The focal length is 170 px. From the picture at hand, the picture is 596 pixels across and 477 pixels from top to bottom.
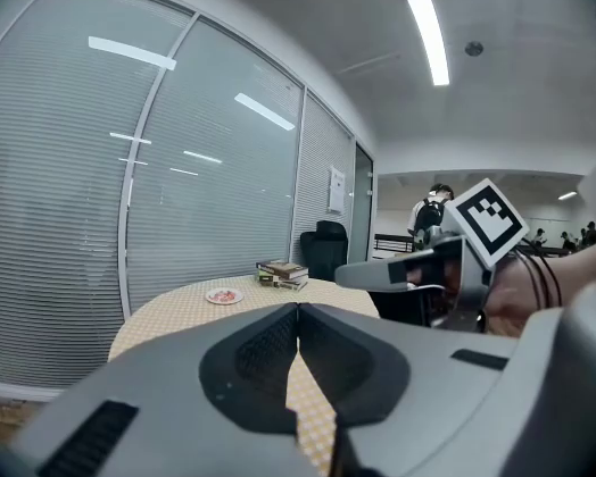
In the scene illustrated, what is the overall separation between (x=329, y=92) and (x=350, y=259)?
2449mm

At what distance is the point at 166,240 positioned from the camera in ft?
2.35

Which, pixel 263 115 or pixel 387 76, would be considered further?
pixel 387 76

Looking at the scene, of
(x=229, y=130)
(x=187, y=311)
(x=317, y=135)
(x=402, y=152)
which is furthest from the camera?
(x=402, y=152)

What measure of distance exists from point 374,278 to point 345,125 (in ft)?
7.50

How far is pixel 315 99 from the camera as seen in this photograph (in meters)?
1.41

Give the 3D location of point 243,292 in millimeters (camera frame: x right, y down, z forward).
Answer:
(-235, 241, 728)

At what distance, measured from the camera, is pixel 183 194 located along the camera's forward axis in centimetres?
74.8

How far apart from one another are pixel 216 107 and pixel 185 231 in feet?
2.41

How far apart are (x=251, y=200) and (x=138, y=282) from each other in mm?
787

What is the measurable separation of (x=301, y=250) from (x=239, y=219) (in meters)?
0.64

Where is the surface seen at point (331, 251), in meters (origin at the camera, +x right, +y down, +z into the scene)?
(0.296, 0.117, 1.510)

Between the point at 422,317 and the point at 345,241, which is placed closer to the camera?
the point at 422,317

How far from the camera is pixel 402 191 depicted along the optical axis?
3295mm

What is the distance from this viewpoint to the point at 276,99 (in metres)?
1.07

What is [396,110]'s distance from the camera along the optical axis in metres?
2.53

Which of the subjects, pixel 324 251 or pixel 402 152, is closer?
pixel 324 251

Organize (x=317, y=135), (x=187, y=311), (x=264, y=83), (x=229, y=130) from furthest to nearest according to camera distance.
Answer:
(x=317, y=135) > (x=264, y=83) > (x=229, y=130) > (x=187, y=311)

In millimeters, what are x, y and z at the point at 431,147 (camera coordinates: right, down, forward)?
(2332, -1517, 2301)

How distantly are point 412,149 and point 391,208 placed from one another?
4.290ft

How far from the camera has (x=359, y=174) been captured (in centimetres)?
277.7

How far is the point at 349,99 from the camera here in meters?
1.96

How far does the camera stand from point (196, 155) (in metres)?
0.75
